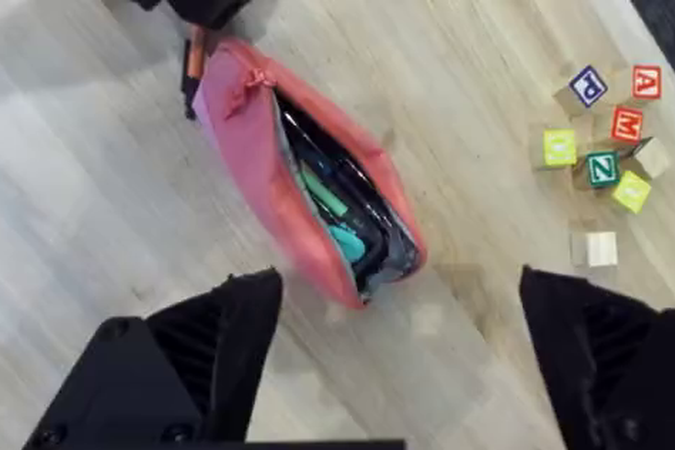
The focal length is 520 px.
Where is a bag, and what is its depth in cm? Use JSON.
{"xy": [314, 173], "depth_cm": 42.3}
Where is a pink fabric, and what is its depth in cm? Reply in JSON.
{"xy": [235, 100], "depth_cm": 36.5}
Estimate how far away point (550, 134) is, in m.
0.463
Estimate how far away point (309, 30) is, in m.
0.451
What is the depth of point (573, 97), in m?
0.472
